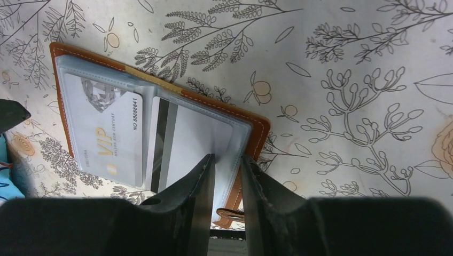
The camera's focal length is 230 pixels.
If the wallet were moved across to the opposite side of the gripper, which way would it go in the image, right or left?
Right

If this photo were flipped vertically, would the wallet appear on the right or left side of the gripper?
Left

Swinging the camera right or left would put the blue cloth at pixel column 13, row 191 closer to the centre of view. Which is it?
Left

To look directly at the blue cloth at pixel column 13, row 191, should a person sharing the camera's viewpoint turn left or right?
Left

